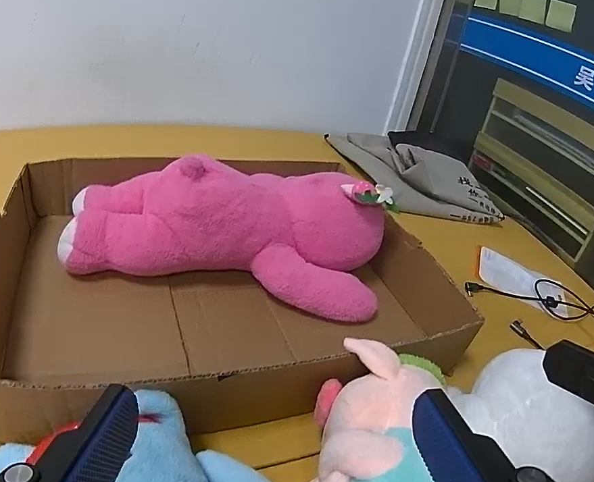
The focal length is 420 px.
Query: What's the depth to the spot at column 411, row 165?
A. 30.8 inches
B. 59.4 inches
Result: A.
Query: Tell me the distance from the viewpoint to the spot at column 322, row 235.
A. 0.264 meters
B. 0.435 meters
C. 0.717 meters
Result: B.
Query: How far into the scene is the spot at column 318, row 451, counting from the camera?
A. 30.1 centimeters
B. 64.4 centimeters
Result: A.
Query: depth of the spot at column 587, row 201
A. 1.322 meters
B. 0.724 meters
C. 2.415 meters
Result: B.
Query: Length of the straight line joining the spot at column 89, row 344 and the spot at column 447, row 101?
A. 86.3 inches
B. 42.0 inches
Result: B.
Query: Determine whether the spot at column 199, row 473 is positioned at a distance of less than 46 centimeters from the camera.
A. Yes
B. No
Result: A.
